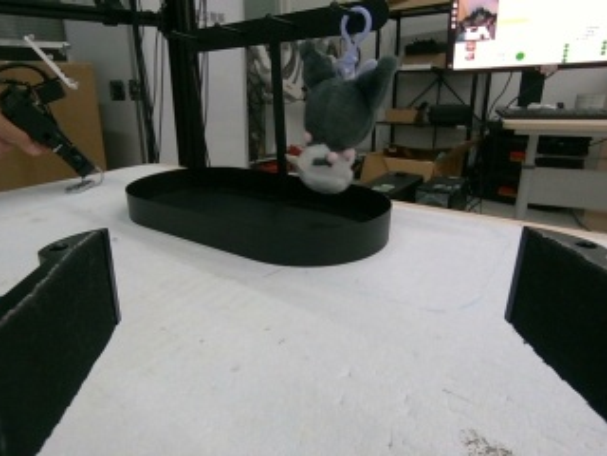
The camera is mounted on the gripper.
camera to the surface at <410, 198> distance pls
I need it in centimetres.
176
Tell me which of the surface at <556, 152> and the monitor sits nearer to the lens. Not visible? Then just say can't see it.
monitor
